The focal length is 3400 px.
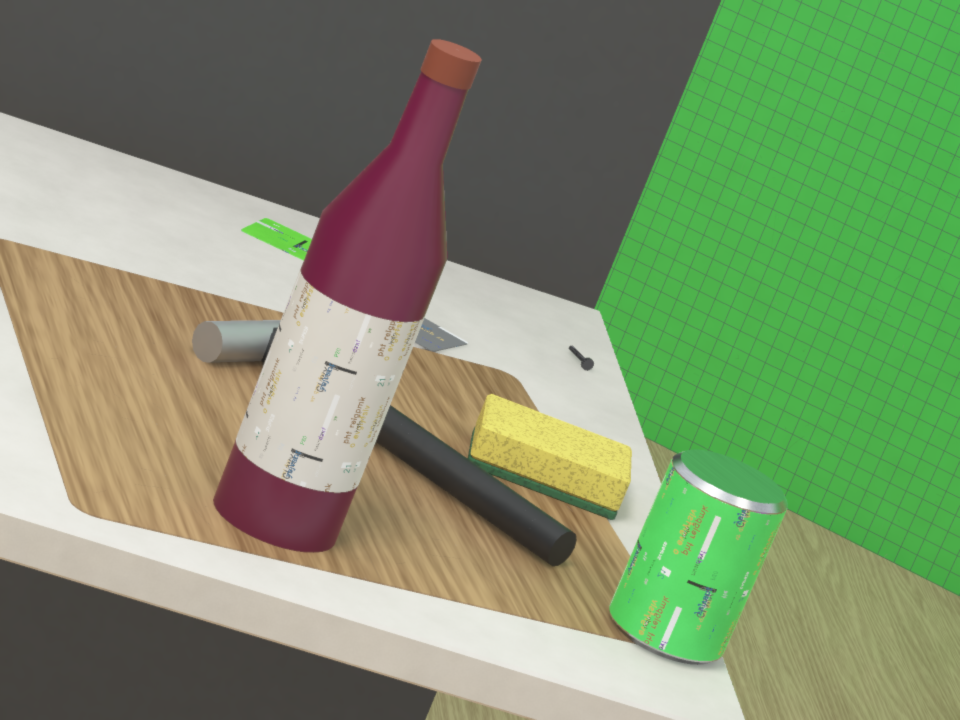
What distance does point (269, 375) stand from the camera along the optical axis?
6.358 ft

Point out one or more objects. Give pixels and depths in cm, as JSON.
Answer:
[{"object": "sponge", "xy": [551, 456], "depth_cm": 218.3}]

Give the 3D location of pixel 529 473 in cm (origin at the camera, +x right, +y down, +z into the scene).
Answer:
(3.2, 7.3, 218.8)

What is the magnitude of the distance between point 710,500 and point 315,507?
231 millimetres

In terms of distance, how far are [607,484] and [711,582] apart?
0.682ft

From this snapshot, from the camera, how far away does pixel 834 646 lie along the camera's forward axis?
404.6cm

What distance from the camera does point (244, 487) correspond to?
194.8 centimetres

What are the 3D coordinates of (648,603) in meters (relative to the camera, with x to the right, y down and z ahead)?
(0.099, 0.144, 2.005)

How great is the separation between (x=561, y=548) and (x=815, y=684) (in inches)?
74.14

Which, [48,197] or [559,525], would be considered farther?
[48,197]

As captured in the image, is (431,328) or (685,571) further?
(431,328)

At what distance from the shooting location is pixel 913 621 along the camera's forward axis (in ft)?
13.875

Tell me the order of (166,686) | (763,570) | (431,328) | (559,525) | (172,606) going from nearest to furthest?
(172,606), (559,525), (431,328), (166,686), (763,570)

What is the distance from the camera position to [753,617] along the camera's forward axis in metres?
4.036

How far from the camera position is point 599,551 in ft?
7.006

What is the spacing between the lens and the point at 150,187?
2.486 meters

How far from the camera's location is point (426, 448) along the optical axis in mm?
2130

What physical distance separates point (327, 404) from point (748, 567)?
27.4 centimetres
